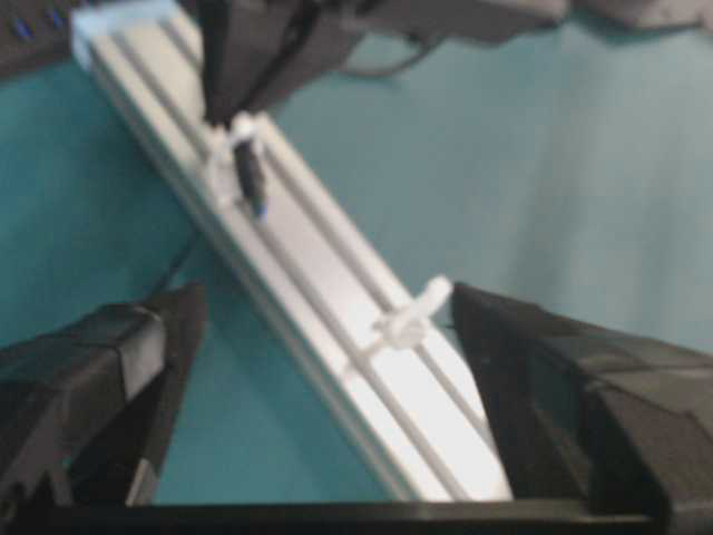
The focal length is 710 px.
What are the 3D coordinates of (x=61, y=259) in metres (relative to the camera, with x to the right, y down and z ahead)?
(-0.138, -0.001, 0.347)

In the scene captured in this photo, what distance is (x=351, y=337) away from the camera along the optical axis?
1.091ft

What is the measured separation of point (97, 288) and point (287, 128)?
149 millimetres

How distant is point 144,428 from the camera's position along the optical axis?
0.133 meters

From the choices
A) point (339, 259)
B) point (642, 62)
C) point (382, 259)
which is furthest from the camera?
point (642, 62)

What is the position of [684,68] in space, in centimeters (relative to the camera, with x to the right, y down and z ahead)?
(27.5, -15.5, 56.8)

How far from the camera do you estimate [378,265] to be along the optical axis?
14.10 inches

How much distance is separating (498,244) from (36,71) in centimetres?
28.5

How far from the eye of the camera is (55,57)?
1.324 ft

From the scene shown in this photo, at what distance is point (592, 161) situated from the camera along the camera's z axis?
48.2 cm

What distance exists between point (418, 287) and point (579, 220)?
0.130 metres

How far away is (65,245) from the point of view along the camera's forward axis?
1.151 ft

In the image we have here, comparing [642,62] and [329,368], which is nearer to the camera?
[329,368]

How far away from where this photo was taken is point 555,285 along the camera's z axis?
417 mm

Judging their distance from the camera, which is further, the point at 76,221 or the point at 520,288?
the point at 520,288

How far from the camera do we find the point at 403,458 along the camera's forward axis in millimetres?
309

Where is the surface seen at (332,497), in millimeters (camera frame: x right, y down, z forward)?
(-5, 106, 320)

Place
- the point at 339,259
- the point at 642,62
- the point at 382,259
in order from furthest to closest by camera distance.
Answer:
the point at 642,62 → the point at 382,259 → the point at 339,259

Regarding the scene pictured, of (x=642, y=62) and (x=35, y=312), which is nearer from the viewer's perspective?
(x=35, y=312)

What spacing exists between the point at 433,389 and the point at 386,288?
0.181ft

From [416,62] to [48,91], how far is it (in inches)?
9.11

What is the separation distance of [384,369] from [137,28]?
243mm

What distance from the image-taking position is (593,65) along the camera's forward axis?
0.538m
